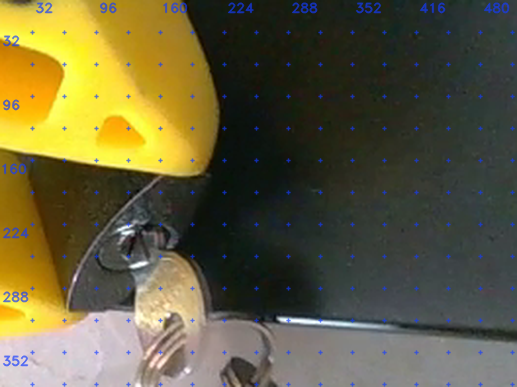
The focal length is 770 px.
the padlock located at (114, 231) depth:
103 mm
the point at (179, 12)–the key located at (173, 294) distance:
37 mm
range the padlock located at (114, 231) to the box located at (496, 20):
54 mm
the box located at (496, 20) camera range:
86 mm
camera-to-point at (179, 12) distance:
98 mm
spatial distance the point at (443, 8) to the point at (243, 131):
31 mm
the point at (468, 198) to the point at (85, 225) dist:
52 mm
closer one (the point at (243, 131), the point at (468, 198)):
The point at (468, 198)
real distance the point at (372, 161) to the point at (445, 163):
9 mm
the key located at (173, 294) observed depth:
103 mm
